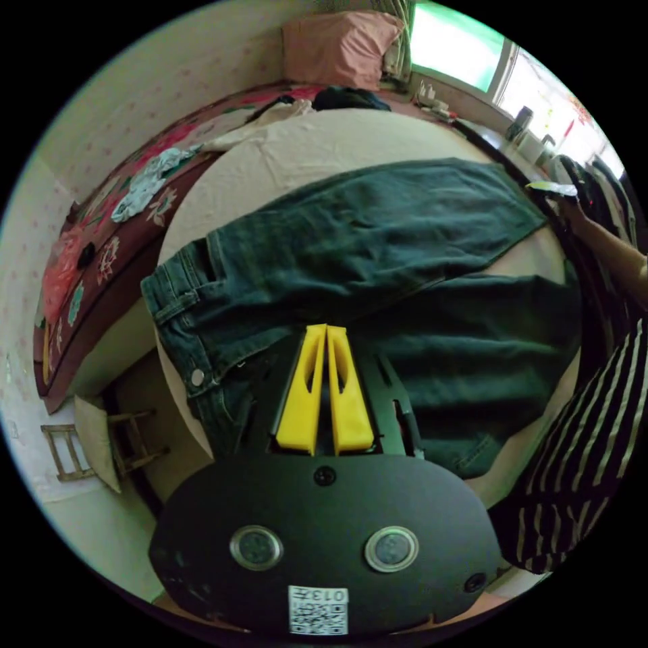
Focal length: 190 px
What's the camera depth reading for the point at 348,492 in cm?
4.2 cm

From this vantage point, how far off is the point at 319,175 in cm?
32.8 cm

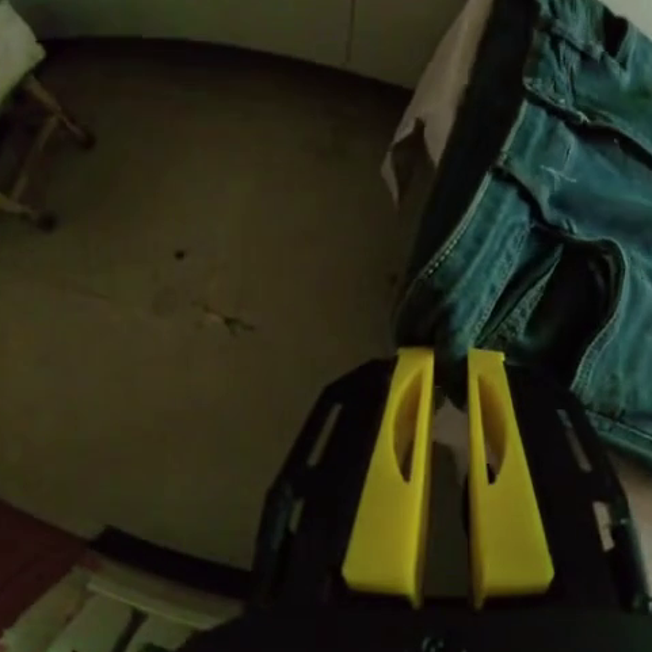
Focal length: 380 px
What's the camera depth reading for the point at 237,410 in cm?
121.5 cm

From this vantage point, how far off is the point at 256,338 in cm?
123.5 cm

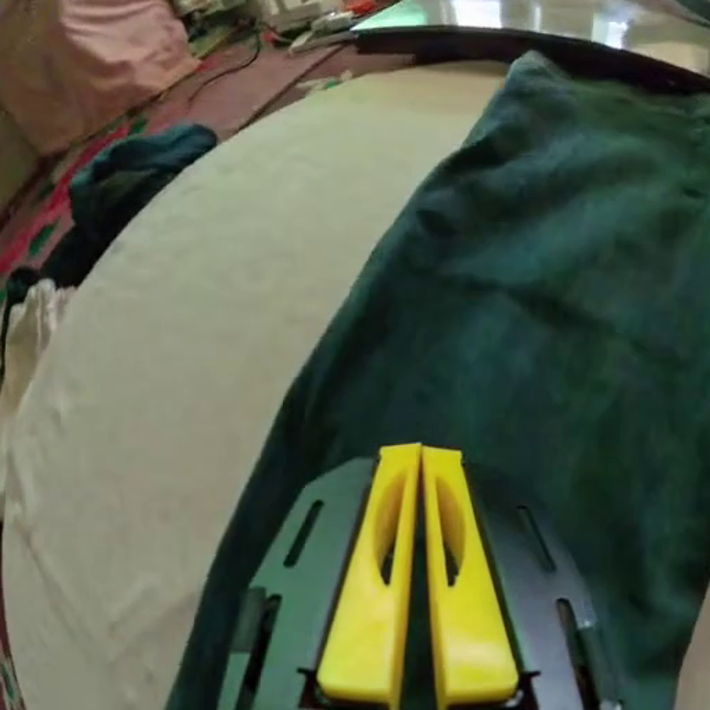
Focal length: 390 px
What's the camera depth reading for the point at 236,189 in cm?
51.4 cm

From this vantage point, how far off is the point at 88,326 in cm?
50.4 cm

